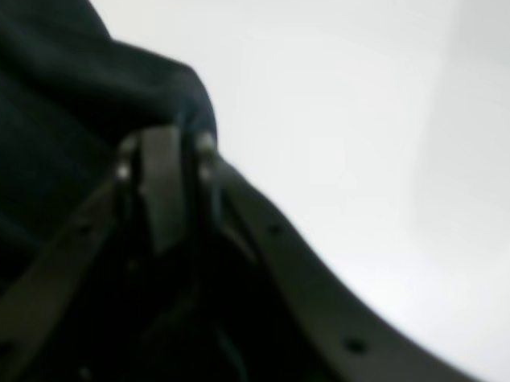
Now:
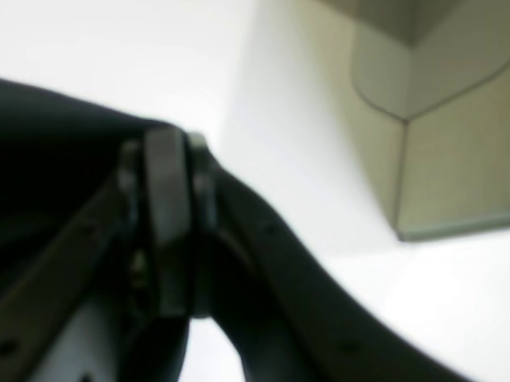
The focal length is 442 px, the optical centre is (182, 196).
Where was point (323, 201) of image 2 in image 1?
out of view
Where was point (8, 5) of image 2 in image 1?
out of view
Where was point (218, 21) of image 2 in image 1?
out of view
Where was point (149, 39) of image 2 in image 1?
out of view
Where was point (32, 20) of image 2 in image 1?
out of view
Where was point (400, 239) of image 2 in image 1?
out of view
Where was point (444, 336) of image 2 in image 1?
out of view
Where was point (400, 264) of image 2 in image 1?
out of view
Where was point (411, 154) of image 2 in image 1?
out of view
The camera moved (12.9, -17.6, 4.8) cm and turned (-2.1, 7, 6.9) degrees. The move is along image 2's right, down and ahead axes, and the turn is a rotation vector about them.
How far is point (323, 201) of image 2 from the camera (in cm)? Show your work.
Match in image 1: out of view, so can't triangulate
Depth by eye ≈ 33.0 cm
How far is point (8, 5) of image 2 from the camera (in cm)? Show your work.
Match in image 1: out of view, so can't triangulate
Depth by eye ≈ 27.6 cm
